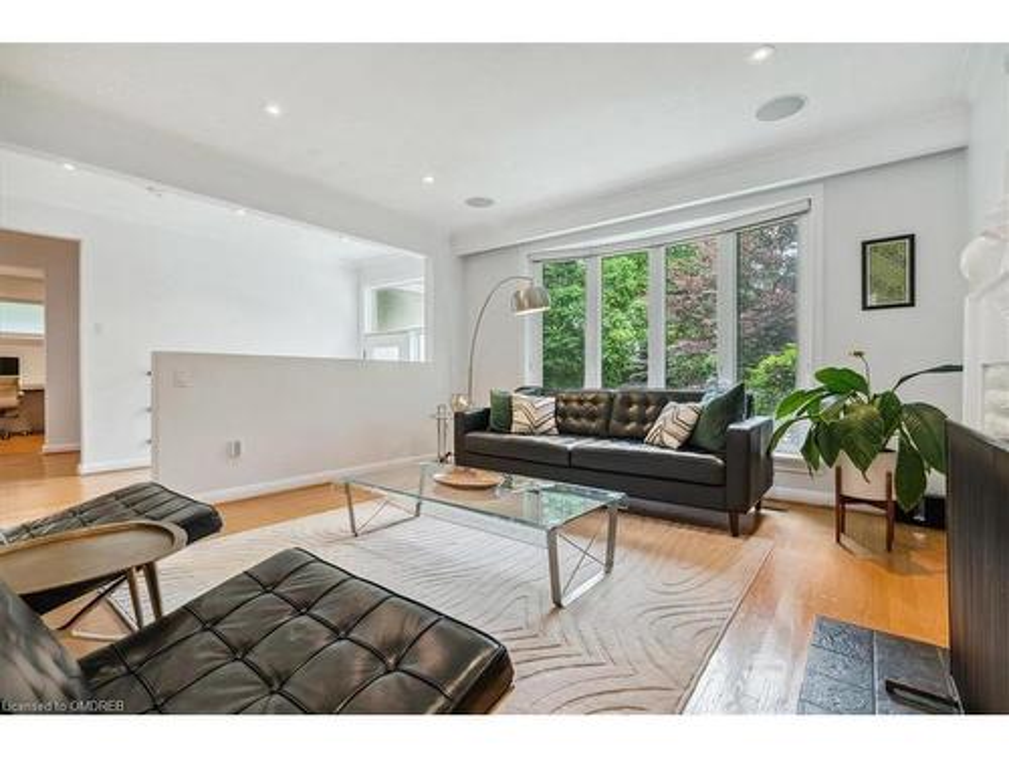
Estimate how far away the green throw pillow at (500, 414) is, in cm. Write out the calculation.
Edge pixels: (501, 390), (500, 433)
Physical size ≈ 37.2 cm
Apparent size = sqrt((501 - 500)^2 + (433 - 390)^2) = 43 px
Focal length ≈ 460 px
Distance from the camera = focal length * physical size / apparent size = 460 * 37.2 / 43 = 398.0 cm
